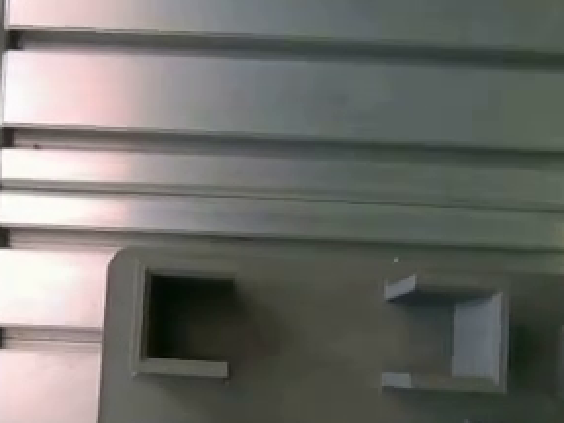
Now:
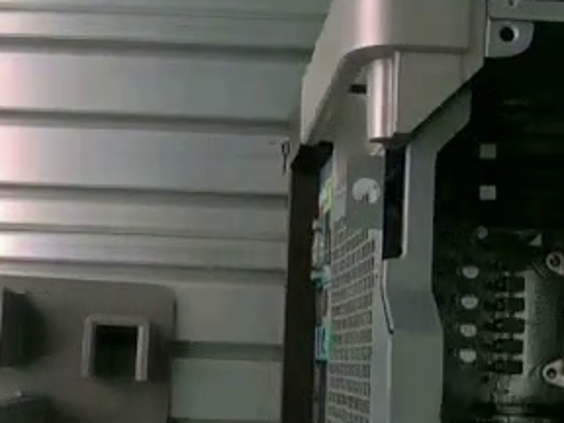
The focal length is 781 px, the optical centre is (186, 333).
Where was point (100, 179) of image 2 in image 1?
[559, 141]
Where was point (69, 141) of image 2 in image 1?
[516, 91]
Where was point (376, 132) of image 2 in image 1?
out of view
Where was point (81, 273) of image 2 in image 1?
[535, 264]
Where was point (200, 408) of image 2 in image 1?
out of view
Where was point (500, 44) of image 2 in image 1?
out of view
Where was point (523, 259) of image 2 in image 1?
out of view
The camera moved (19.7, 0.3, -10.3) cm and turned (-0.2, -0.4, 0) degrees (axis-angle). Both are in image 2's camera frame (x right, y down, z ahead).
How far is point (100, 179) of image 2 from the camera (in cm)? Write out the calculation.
Same point in image 1: (559, 141)
Lens distortion: small
Corrected for the turn = (559, 141) rotated by (0.2, 0.4, 0) degrees = (566, 137)
Parallax in x = 566 - 100 = 466 px
Pixels from centre = 566 - 186 = 380 px
Depth = (focal length * move right - pixels from centre * move ahead) / parallax = (781 * 19.7 - 380 * (-10.3)) / 466 = (15385.7 - (-3914)) / 466 = 19299.7 / 466 = 41.4 cm
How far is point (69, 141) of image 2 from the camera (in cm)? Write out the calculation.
Same point in image 1: (516, 91)
Lens distortion: small
Corrected for the turn = (516, 91) rotated by (0.2, 0.4, 0) degrees = (523, 87)
Parallax in x = 523 - 69 = 454 px
Pixels from centre = 523 - 186 = 337 px
Depth = (focal length * move right - pixels from centre * move ahead) / parallax = (781 * 19.7 - 337 * (-10.3)) / 454 = (15385.7 - (-3471.1)) / 454 = 18856.8 / 454 = 41.5 cm
